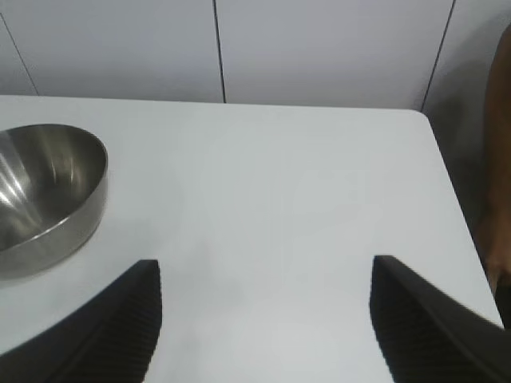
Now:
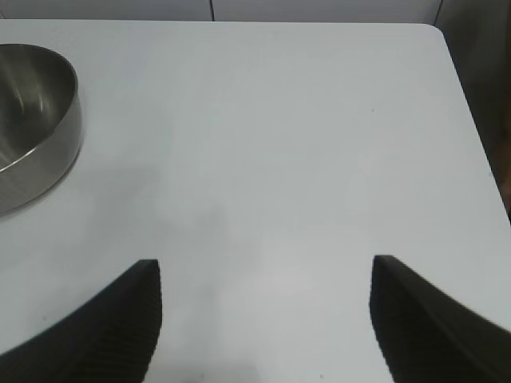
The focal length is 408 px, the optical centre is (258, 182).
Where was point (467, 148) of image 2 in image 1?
[450, 223]
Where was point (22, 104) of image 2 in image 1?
[55, 174]
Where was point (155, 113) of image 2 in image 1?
[171, 184]
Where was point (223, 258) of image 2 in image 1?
[227, 319]
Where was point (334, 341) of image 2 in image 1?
out of view
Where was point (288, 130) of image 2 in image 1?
[289, 202]
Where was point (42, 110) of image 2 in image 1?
[72, 180]
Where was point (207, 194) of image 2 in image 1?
[215, 259]
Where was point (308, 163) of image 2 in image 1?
[306, 232]
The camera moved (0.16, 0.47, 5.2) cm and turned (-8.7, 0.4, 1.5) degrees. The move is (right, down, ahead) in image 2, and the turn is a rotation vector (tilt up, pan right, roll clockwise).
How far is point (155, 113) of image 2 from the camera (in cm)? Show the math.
Match in image 1: (171, 184)
Lens distortion: small
Corrected for the turn = (171, 184) rotated by (8.7, -0.4, -1.5) degrees = (166, 124)
Shift in x = 166 - 155 = 11 px
Pixels from centre = 166 - 258 = -92 px
Depth = (focal length * move right - pixels from centre * move ahead) / shift = (408 * 0.16 - (-92) * 5.2) / 11 = (65.28 - (-478.4)) / 11 = 543.68 / 11 = 49.4 cm
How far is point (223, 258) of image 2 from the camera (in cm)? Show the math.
Match in image 1: (227, 319)
Lens distortion: small
Corrected for the turn = (227, 319) rotated by (8.7, -0.4, -1.5) degrees = (228, 254)
Shift in x = 228 - 223 = 5 px, too small to triangulate
Depth by eye ~ 35.3 cm
